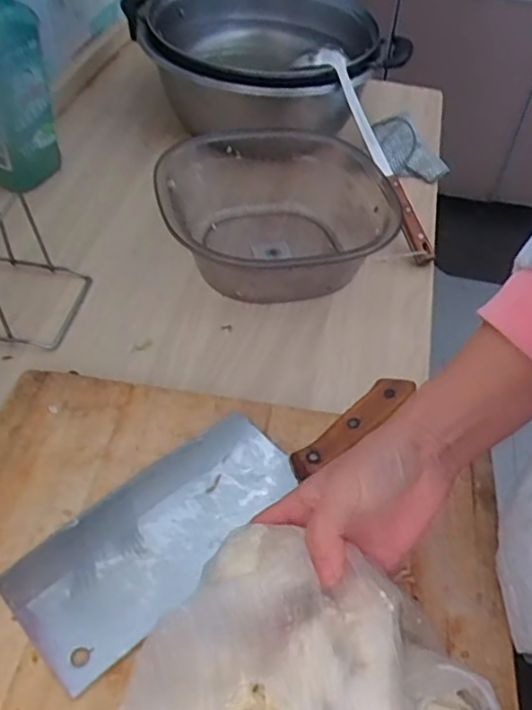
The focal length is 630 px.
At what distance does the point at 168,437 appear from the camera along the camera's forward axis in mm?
454

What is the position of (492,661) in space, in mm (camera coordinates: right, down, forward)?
(134, 182, 360)

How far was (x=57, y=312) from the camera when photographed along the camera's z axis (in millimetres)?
572

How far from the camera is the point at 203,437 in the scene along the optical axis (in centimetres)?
45.5

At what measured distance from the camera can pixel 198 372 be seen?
51.9 centimetres

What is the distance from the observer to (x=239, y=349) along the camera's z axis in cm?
55.0

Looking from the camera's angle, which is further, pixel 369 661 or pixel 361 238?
pixel 361 238

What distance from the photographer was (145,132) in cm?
81.5

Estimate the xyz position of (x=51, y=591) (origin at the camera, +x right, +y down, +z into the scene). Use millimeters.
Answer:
(-126, 140, 378)

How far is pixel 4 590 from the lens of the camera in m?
0.381

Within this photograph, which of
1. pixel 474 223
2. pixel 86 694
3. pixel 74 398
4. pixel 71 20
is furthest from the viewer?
pixel 474 223

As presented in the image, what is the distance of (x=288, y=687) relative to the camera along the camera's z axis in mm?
285

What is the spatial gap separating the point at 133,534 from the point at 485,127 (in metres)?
1.702

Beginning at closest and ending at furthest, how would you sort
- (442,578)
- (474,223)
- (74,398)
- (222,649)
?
1. (222,649)
2. (442,578)
3. (74,398)
4. (474,223)

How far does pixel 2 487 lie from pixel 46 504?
0.111 feet

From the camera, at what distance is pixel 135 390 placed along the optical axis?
19.09 inches

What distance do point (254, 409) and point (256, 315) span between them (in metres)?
0.129

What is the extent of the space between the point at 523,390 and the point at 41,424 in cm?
32.8

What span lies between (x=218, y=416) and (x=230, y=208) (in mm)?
279

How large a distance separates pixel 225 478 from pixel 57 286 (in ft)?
0.906

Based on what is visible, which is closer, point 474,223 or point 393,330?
point 393,330

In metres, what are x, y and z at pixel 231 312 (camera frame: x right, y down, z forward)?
(-0.030, -0.038, 0.576)

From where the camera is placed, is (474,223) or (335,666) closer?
(335,666)
